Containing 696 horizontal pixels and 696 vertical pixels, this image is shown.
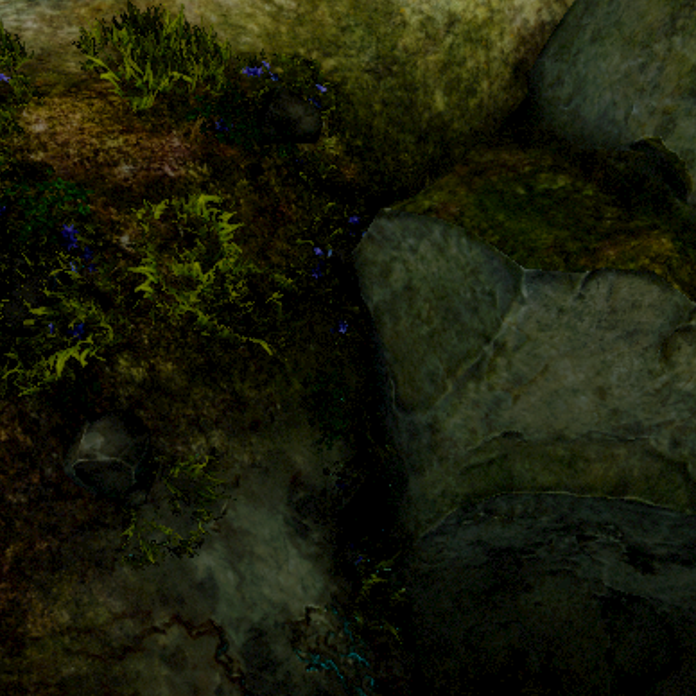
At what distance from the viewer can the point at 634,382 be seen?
15.7 ft

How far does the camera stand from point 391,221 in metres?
5.52

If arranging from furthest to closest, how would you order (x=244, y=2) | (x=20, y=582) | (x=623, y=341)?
(x=244, y=2) > (x=20, y=582) > (x=623, y=341)

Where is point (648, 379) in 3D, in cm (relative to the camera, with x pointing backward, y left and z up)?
(-472, -265, -27)

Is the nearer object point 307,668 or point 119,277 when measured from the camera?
point 119,277

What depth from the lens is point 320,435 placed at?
20.3 ft

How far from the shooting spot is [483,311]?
509 cm

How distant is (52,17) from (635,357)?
645 cm

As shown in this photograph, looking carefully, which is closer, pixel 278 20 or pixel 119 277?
pixel 119 277

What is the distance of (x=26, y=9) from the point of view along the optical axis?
603 centimetres

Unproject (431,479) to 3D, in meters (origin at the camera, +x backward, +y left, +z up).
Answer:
(-6.09, -0.92, -1.38)

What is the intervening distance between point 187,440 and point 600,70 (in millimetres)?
5319

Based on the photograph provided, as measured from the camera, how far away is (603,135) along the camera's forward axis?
5.40 metres

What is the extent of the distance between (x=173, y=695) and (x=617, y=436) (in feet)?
15.2

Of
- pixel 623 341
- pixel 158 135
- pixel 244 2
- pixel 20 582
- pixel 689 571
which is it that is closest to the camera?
pixel 623 341

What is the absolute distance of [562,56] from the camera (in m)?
5.86

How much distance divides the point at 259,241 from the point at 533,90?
3673 mm

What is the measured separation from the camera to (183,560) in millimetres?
5390

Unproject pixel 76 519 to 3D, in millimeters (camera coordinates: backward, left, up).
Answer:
(-5060, 2108, -1347)

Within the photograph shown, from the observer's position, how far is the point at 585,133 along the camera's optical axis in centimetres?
560

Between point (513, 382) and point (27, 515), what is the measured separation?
13.4ft

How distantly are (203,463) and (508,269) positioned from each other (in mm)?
3038

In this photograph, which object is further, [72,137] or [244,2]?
[244,2]
